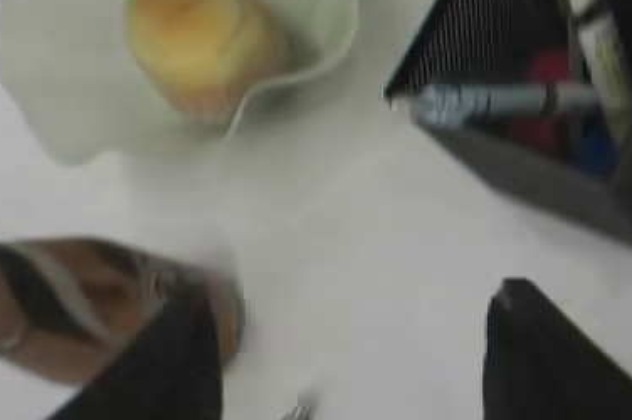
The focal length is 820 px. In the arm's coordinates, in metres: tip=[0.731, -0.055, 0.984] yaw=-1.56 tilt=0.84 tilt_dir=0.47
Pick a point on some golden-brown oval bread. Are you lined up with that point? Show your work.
Golden-brown oval bread: at (204, 29)
Spot straight below the gripper: (586, 354)
Offset right in the picture ≈ -0.129 m
Offset up in the picture ≈ 0.127 m
Picture right, in the arm's axes = (cos(yaw), sin(yaw)) = (cos(-1.56), sin(-1.56)) = (0.011, -1.000)
Picture up, in the arm's axes = (-sin(yaw), cos(yaw)) = (1.000, 0.011)
Move = offset right * picture right + offset up * picture up = -0.129 * (0.011, -1.000) + 0.127 * (1.000, 0.011) = (0.126, 0.130) m
New position = tip + move = (0.731, -0.055) + (0.126, 0.130) = (0.857, 0.075) m
Distance to move = sqrt(0.126^2 + 0.130^2) = 0.181 m
Lined up (within 0.02 m)? 0.181 >= 0.02, so no
